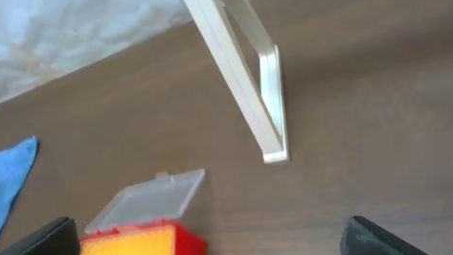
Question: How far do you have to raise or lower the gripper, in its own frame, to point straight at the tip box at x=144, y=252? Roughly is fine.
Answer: Down: 16 cm.

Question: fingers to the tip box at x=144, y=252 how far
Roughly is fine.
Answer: Approximately 21 cm.

